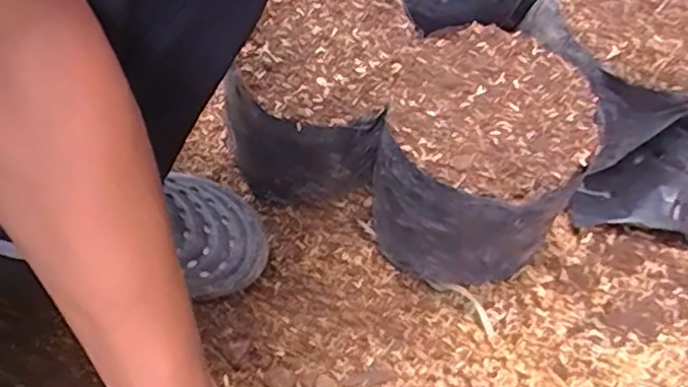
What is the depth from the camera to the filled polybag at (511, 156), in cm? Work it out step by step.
Edge pixels: (482, 26), (482, 286)
True size parallel to the image plane ≈ 21.7 cm
Apparent size = 286 - 26 = 260 px
Focal length ≈ 670 px
Distance from the camera = focal length * true size / apparent size = 670 * 21.7 / 260 = 55.9 cm
